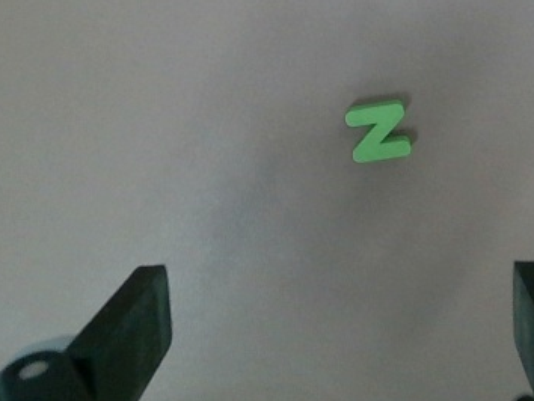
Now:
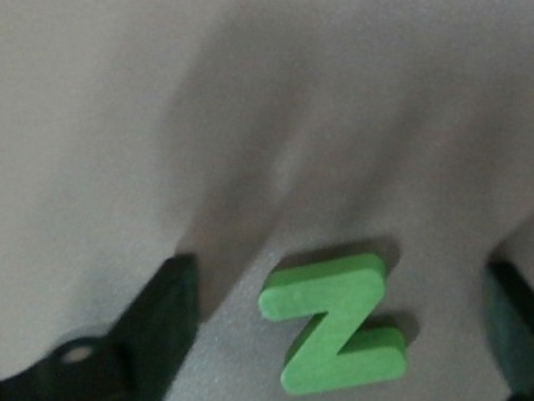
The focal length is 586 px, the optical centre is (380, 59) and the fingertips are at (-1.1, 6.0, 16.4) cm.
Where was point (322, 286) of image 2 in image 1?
[375, 111]
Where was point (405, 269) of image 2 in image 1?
[412, 107]
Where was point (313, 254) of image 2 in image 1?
[370, 98]
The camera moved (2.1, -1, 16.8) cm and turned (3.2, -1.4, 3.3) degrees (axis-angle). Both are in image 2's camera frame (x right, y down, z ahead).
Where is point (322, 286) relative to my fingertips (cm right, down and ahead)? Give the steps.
In image 1: (375, 111)
Lens distortion: small
Corrected for the turn = (375, 111) rotated by (-3.2, 1.4, -3.3) degrees = (393, 144)
Parallax in y = 144 - 286 = -142 px
Pixels from centre = 144 - 59 = 85 px
Depth = (focal length * move down - pixels from centre * move ahead) / parallax = (586 * (-1) - 85 * 16.8) / (-142) = (-586 - 1428) / (-142) = -2014 / (-142) = 14.2 cm
Right of the camera = (x - centre x) * depth / focal length = (322 - 380) * 14.2 / 586 = -1.4 cm
Down from the camera = (y - centre y) * depth / focal length = (286 - 59) * 14.2 / 586 = 5.5 cm
Offset = (right, down, depth) - fingertips = (-1.4, 5.5, 14.2) - (-1.1, 6.0, 16.4) = (-0.3, -0.5, -2.2) cm
Would the fingertips close on that exact spot? yes
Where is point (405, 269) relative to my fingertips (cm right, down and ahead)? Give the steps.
In image 1: (412, 107)
Lens distortion: small
Corrected for the turn = (412, 107) rotated by (-3.2, 1.4, -3.3) degrees = (430, 138)
Parallax in y = 138 - 269 = -131 px
Pixels from centre = 138 - 59 = 79 px
Depth = (focal length * move down - pixels from centre * move ahead) / parallax = (586 * (-1) - 79 * 16.8) / (-131) = (-586 - 1327.2) / (-131) = -1913.2 / (-131) = 14.6 cm
Right of the camera = (x - centre x) * depth / focal length = (405 - 380) * 14.6 / 586 = 0.6 cm
Down from the camera = (y - centre y) * depth / focal length = (269 - 59) * 14.6 / 586 = 5.2 cm
Offset = (right, down, depth) - fingertips = (0.6, 5.2, 14.6) - (-1.1, 6.0, 16.4) = (1.7, -0.8, -1.8) cm
Would the fingertips close on that exact spot? yes
